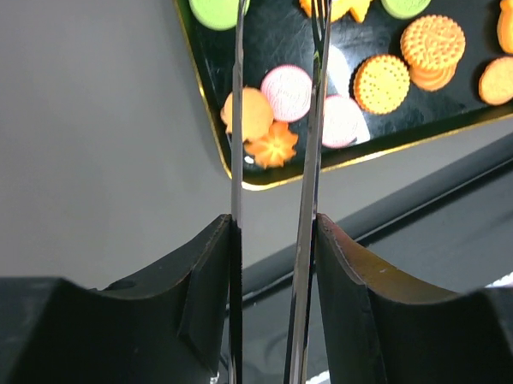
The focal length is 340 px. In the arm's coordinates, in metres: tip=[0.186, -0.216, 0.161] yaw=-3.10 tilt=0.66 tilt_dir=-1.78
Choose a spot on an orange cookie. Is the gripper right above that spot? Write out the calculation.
Orange cookie: pixel (501, 80)
Where the gripper would land: (244, 164)
Error right in the image: about 0.233 m
Error up in the image: about 0.068 m
Image right, in the arm's axes = (cos(yaw), sin(yaw)) = (cos(-3.10), sin(-3.10)) = (-0.999, -0.042)
Image up, in the arm's axes = (-sin(yaw), cos(yaw)) = (0.042, -0.999)
Move = error right * image right + error up * image up = 0.233 * (-0.999, -0.042) + 0.068 * (0.042, -0.999) = (-0.230, -0.078) m
Target = tip + move = (0.186, -0.216) + (-0.230, -0.078) = (-0.044, -0.294) m
Distance to move = sqrt((-0.230)^2 + (-0.078)^2) = 0.243 m
Lined up (within 0.02 m)? 0.243 >= 0.02, so no
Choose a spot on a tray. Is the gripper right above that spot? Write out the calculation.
Tray: pixel (278, 29)
Where the gripper would land: (244, 164)
Error right in the image: about 0.030 m
Error up in the image: about 0.108 m
Image right, in the arm's axes = (cos(yaw), sin(yaw)) = (cos(-3.10), sin(-3.10)) = (-0.999, -0.042)
Image up, in the arm's axes = (-sin(yaw), cos(yaw)) = (0.042, -0.999)
Move = error right * image right + error up * image up = 0.030 * (-0.999, -0.042) + 0.108 * (0.042, -0.999) = (-0.025, -0.109) m
Target = tip + move = (0.186, -0.216) + (-0.025, -0.109) = (0.161, -0.325) m
Distance to move = sqrt((-0.025)^2 + (-0.109)^2) = 0.112 m
Lined up (within 0.02 m)? 0.112 >= 0.02, so no
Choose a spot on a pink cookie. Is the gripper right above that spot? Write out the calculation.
Pink cookie: pixel (286, 86)
Where the gripper would land: (244, 164)
Error right in the image: about 0.035 m
Error up in the image: about 0.064 m
Image right, in the arm's axes = (cos(yaw), sin(yaw)) = (cos(-3.10), sin(-3.10)) = (-0.999, -0.042)
Image up, in the arm's axes = (-sin(yaw), cos(yaw)) = (0.042, -0.999)
Move = error right * image right + error up * image up = 0.035 * (-0.999, -0.042) + 0.064 * (0.042, -0.999) = (-0.032, -0.065) m
Target = tip + move = (0.186, -0.216) + (-0.032, -0.065) = (0.154, -0.281) m
Distance to move = sqrt((-0.032)^2 + (-0.065)^2) = 0.072 m
Lined up (within 0.02 m)? 0.072 >= 0.02, so no
